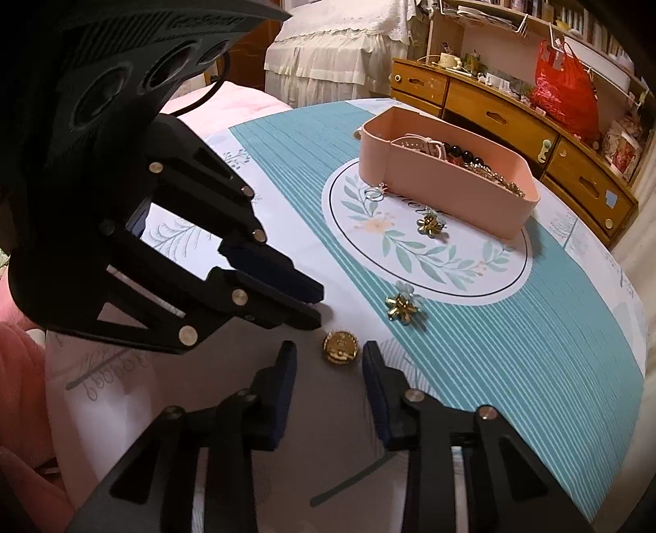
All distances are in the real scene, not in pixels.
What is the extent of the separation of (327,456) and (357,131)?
282 millimetres

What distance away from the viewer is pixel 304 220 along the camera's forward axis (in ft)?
0.623

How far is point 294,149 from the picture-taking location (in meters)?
0.265

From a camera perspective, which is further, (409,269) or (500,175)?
(500,175)

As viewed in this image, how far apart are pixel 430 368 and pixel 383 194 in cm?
15.2

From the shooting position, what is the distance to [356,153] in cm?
25.8

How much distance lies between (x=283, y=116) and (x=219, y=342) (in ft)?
1.238

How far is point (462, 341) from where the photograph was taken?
0.133 meters

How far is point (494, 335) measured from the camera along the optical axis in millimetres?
134

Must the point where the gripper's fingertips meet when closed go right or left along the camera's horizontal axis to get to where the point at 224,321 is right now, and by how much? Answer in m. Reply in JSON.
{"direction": "left", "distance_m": 0.044}

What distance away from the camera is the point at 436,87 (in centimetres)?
74.3

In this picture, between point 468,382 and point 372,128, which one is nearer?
point 468,382

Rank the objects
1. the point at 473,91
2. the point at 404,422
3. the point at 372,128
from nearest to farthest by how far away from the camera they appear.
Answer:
the point at 404,422 → the point at 372,128 → the point at 473,91

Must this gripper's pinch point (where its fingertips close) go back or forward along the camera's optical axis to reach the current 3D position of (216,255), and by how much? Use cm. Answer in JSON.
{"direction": "forward", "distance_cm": 4.1}

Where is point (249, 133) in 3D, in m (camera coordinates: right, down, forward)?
(-0.115, -0.214, 0.304)

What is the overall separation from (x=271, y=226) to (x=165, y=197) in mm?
97

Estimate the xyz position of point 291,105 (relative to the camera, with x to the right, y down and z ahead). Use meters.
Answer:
(-0.288, -1.358, 1.566)

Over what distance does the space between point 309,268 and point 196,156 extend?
0.098 m

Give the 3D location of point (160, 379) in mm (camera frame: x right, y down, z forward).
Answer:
(-101, 58, 117)

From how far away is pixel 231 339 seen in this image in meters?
0.134

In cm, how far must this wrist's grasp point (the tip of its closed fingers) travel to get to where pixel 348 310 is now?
2.8

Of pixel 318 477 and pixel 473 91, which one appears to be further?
pixel 473 91

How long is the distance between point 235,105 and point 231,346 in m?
1.073

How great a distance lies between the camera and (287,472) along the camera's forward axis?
0.094 meters

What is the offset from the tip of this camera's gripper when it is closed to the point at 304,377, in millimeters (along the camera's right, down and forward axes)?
(-14, 13, -7)

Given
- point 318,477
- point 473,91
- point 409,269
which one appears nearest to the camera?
point 318,477

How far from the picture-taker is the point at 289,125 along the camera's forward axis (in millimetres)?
316
